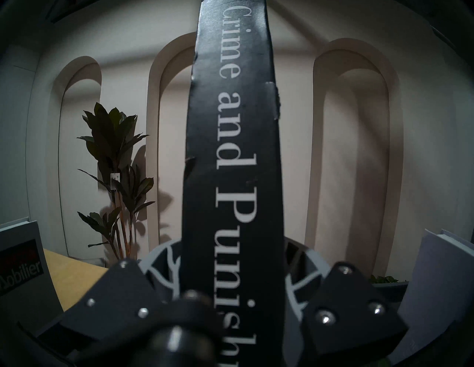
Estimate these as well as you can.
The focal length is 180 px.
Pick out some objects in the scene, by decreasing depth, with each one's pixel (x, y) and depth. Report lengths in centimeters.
green potted plant: [379, 279], 127.1 cm
green potted plant: [112, 137], 117.0 cm

